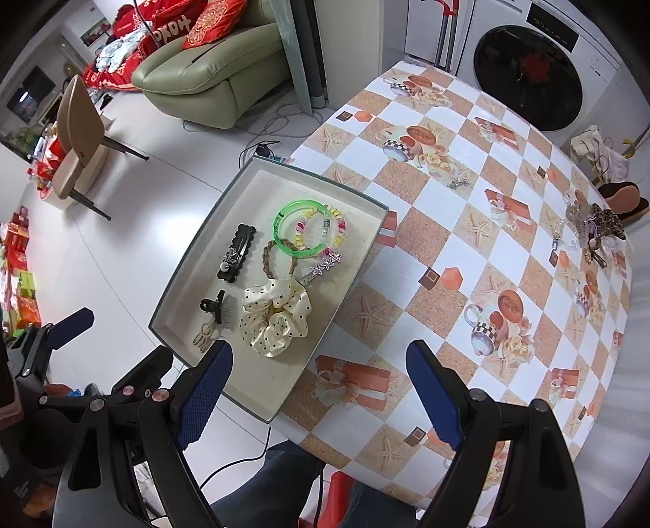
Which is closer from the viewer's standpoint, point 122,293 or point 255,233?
point 255,233

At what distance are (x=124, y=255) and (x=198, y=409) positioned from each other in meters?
1.398

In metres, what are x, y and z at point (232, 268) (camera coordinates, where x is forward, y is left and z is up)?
(0.312, 0.112, 0.012)

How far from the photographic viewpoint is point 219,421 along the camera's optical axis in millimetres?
828

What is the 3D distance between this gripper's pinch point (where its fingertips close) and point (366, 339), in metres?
0.176

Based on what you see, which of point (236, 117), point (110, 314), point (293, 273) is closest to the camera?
point (293, 273)

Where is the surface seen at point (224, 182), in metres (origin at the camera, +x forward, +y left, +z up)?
(1.034, 0.433, 0.434)

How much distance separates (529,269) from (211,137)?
1437mm

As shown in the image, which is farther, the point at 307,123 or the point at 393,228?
the point at 307,123

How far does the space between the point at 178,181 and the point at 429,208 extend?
4.038ft

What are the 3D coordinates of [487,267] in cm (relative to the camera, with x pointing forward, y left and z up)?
(28.8, -23.3, 1.4)

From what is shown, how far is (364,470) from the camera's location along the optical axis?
0.815 feet

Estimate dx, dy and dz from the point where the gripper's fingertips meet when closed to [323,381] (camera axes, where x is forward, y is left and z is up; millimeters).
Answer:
(157, -6, -89)

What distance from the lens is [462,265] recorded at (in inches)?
11.58

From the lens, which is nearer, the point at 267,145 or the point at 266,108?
the point at 267,145

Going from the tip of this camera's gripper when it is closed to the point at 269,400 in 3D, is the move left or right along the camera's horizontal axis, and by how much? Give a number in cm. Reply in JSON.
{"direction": "left", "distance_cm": 6.2}

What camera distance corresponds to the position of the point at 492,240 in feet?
0.967

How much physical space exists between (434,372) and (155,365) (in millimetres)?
149

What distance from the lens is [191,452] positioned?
2.649 ft

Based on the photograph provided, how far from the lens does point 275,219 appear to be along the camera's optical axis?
309 millimetres

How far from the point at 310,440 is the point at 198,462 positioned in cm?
97.4

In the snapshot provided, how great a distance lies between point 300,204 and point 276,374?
215 mm

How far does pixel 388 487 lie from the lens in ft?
0.779

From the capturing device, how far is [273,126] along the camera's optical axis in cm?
107.4

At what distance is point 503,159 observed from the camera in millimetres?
317

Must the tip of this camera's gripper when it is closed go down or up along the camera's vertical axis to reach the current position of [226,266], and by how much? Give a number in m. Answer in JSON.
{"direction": "up", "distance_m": 0.051}

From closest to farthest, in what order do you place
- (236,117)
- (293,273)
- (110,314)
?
(293,273) < (236,117) < (110,314)
